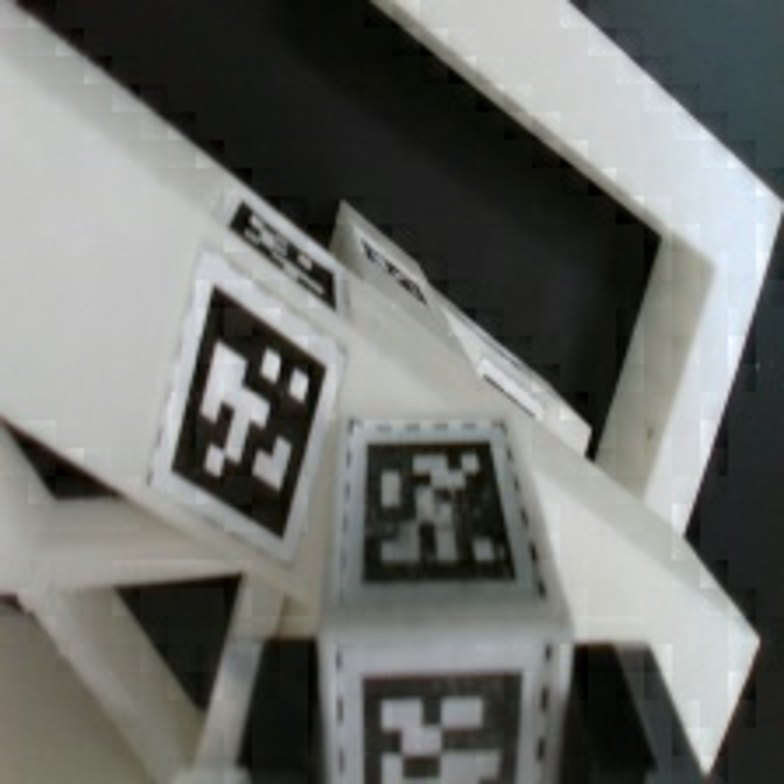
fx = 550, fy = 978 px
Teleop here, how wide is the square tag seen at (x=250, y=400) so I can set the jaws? 2.9 centimetres
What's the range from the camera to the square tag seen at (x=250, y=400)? 10.9 centimetres
